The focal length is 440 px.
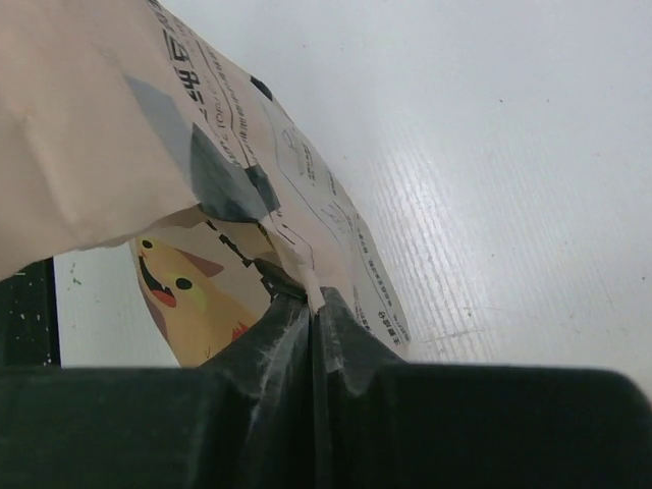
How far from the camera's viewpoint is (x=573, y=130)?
300 millimetres

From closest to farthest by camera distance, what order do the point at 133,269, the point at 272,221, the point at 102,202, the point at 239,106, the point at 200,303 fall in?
1. the point at 102,202
2. the point at 272,221
3. the point at 239,106
4. the point at 200,303
5. the point at 133,269

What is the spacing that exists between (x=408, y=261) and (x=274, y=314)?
19.7cm

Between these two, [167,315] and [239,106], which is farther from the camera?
[167,315]

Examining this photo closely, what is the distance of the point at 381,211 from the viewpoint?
311 mm

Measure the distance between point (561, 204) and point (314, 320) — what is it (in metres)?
0.24

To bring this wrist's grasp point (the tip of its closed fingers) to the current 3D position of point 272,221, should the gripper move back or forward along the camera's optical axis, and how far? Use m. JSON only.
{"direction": "back", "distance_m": 0.025}

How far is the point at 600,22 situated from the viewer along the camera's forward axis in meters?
0.31

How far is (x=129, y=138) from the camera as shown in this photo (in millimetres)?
92

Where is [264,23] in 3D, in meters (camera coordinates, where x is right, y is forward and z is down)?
(-0.052, 0.367, -0.186)

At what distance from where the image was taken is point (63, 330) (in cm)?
33.6

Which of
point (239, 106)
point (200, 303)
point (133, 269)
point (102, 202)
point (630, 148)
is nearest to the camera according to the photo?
point (102, 202)

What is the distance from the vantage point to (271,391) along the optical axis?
6.7 centimetres

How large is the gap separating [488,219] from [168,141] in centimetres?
24.5

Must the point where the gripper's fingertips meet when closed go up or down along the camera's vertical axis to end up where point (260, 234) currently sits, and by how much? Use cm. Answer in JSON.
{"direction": "up", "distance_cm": 2.0}

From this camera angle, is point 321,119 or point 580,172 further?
point 321,119

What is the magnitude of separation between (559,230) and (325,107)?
0.615 feet

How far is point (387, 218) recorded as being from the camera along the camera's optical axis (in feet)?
1.01

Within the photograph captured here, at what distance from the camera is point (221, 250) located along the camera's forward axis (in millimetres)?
171

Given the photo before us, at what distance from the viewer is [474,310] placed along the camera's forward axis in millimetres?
285

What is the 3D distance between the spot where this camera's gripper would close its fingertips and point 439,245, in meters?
0.17

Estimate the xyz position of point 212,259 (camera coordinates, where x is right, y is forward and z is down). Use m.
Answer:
(-0.046, 0.178, 0.006)

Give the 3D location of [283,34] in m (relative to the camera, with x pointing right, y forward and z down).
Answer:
(-0.035, 0.361, -0.174)

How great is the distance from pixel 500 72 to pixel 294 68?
0.16 meters

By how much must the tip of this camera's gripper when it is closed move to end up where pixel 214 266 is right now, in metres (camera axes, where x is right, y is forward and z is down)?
(-0.041, 0.031, -0.009)

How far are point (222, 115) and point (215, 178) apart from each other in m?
0.03
